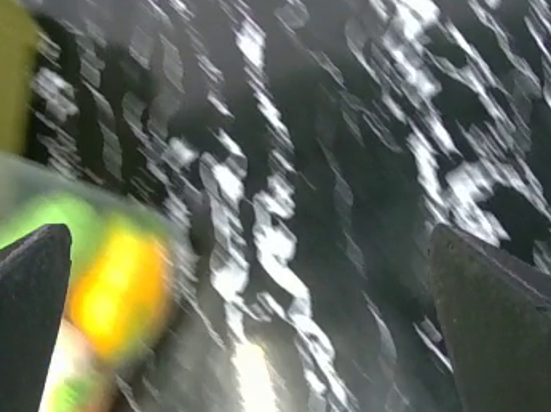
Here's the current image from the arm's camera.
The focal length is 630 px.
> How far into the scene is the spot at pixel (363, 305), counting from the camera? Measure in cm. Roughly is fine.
Roughly 44cm from the viewpoint.
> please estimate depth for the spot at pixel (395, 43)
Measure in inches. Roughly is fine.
Maybe 18in.
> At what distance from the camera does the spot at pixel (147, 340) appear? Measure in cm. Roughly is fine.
Around 48cm.
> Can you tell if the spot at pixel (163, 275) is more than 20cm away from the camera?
Yep
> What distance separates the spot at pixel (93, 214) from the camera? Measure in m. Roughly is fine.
0.43m from the camera.
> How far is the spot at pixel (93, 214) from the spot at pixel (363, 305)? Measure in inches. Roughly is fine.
It comes to 8in.
